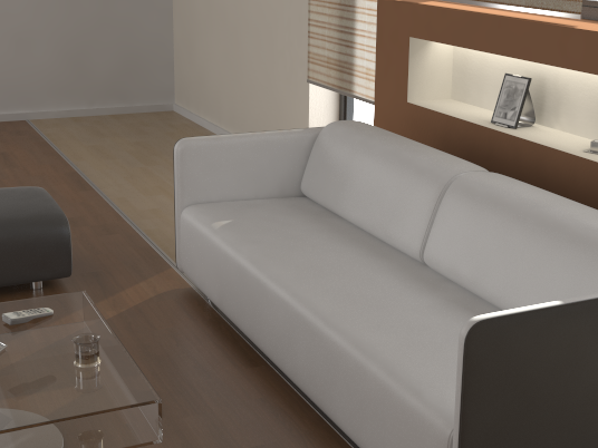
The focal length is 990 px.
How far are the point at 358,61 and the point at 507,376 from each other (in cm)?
321

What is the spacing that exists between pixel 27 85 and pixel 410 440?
6.11 meters

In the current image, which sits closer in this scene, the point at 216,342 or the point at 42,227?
the point at 216,342

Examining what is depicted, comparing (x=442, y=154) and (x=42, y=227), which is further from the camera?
(x=42, y=227)

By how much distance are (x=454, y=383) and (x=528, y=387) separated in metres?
0.25

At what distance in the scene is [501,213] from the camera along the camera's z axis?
320 cm

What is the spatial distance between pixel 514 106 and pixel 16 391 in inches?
93.9

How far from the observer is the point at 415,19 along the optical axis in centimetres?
459

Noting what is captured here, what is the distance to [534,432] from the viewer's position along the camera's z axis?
2460 mm

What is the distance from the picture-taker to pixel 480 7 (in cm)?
448

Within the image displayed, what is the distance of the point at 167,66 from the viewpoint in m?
8.37

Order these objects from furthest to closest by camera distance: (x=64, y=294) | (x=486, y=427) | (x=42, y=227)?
(x=42, y=227) > (x=64, y=294) > (x=486, y=427)

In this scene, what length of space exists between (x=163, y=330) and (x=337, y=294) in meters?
0.97

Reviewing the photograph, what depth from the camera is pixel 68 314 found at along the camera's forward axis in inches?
129

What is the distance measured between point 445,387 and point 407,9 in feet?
8.26

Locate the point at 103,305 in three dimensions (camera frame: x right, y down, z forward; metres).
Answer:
(-0.81, 0.34, 4.16)

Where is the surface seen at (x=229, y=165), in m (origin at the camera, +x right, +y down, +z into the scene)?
(-0.30, -0.25, 4.30)

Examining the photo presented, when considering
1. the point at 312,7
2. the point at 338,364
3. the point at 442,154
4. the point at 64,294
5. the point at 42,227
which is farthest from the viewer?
the point at 312,7

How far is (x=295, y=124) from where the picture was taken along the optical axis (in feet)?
20.5

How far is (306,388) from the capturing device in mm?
3189

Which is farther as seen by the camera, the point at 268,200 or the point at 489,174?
the point at 268,200

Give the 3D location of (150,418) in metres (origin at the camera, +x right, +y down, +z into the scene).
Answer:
(-0.41, 0.54, 2.80)

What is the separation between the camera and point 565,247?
2910mm
